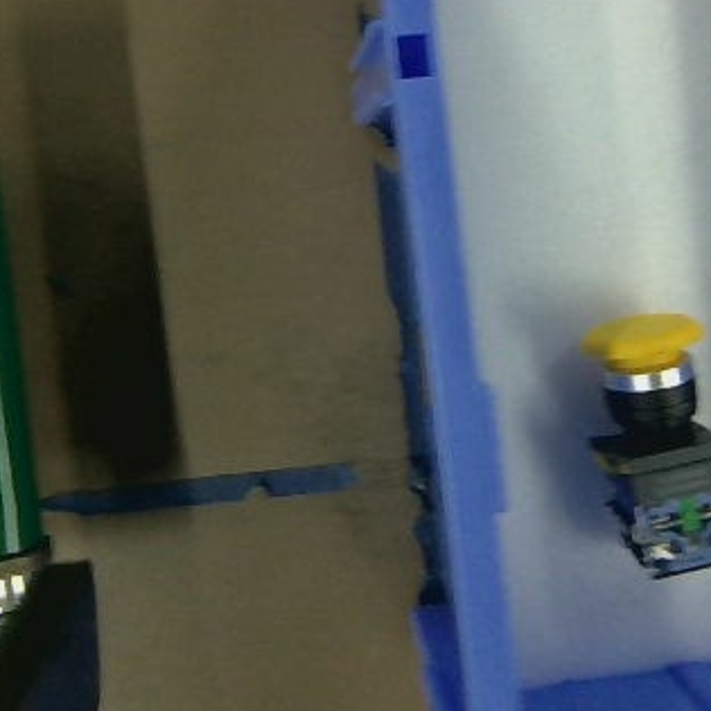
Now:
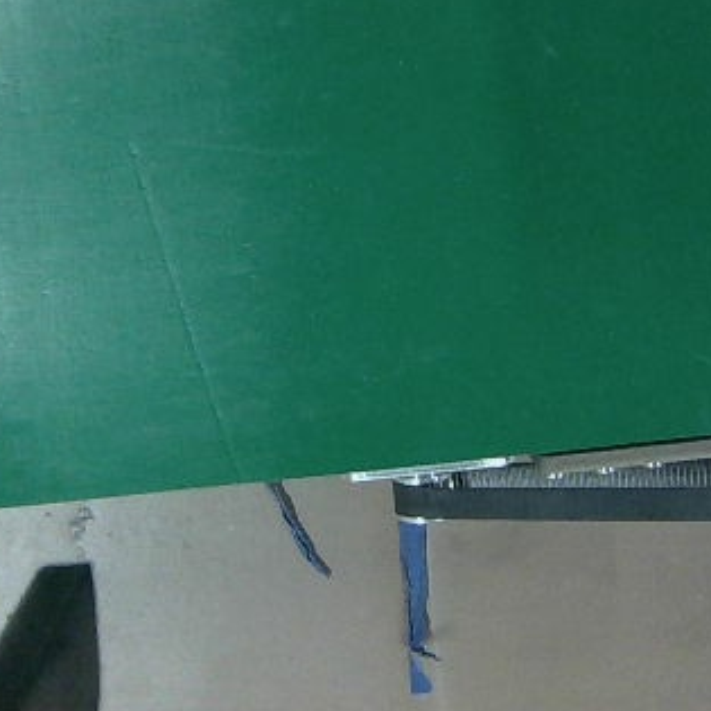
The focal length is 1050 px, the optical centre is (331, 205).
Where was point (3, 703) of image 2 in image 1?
on the gripper
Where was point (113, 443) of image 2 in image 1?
out of view
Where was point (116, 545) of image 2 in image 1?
out of view
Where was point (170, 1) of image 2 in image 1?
out of view
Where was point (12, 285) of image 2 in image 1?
out of view
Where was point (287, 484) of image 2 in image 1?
out of view
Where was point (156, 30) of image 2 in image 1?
out of view
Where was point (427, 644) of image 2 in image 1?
out of view
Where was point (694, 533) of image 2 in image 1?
hidden
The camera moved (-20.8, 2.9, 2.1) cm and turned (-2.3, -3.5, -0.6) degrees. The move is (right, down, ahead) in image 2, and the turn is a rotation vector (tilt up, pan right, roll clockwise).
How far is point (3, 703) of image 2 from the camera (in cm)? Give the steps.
Match in image 1: it moves with the camera, so can't triangulate
Depth by eye: about 11.1 cm
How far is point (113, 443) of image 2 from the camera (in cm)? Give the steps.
Match in image 1: out of view, so can't triangulate
Depth by eye: about 30.0 cm
